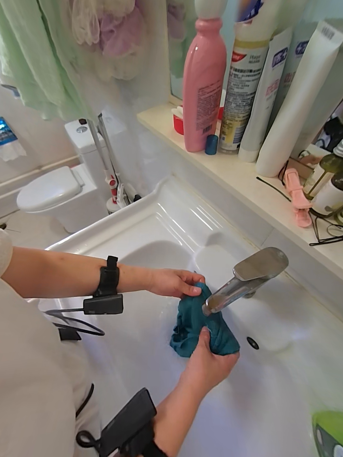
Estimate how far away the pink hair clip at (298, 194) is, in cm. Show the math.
Edges: (289, 168), (308, 227)
Actual size ≈ 7.9 cm
Apparent size = sqrt((308 - 289)^2 + (227 - 168)^2) = 62 px
Focal length ≈ 180 px
Depth = focal length * actual size / apparent size = 180 * 7.9 / 62 = 22.9 cm
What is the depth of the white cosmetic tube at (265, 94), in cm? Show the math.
Edges: (285, 30), (246, 162)
Actual size ≈ 18.1 cm
Apparent size = sqrt((285 - 246)^2 + (162 - 30)^2) = 138 px
Depth = focal length * actual size / apparent size = 180 * 18.1 / 138 = 23.6 cm
